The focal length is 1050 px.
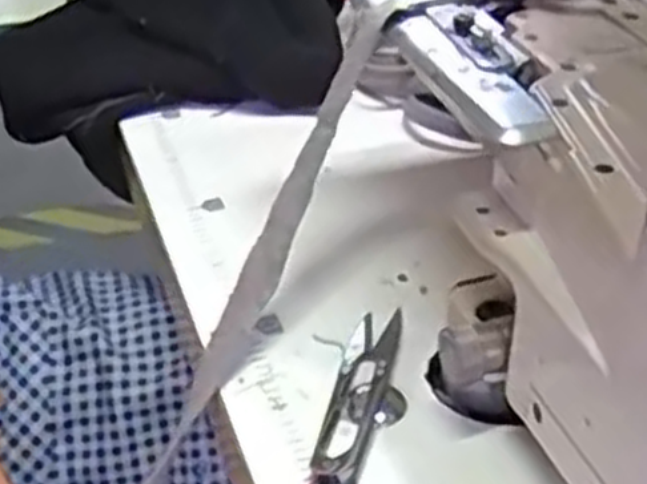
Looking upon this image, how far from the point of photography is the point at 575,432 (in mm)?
346

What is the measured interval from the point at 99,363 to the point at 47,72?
19.1 cm

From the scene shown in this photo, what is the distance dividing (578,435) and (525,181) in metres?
0.093

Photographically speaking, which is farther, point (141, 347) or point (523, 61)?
point (141, 347)

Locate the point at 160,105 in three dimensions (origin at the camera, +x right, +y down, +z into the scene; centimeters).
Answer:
(-9.4, -7.8, 60.2)

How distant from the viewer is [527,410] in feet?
1.241

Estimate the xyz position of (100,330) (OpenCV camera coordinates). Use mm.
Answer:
(-122, 48, 566)

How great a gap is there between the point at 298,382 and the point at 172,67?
0.249 meters

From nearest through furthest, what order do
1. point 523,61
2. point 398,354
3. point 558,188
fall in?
point 558,188 → point 523,61 → point 398,354

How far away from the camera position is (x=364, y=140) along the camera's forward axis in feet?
1.947

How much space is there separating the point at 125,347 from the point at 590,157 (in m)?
0.301

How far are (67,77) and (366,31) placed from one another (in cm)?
25.3

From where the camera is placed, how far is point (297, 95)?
1.948 ft

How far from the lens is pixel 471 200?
401 mm

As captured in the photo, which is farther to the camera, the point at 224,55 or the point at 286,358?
the point at 224,55

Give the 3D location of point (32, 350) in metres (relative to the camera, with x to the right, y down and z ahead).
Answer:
(-0.158, 0.059, 0.558)

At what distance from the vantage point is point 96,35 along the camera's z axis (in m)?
0.623

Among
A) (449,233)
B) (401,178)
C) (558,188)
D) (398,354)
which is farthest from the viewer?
(401,178)

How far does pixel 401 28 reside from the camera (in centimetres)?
42.6

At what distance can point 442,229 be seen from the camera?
0.516m

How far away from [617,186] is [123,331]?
0.318 m

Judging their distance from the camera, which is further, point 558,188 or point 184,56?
point 184,56

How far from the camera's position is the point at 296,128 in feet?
1.957
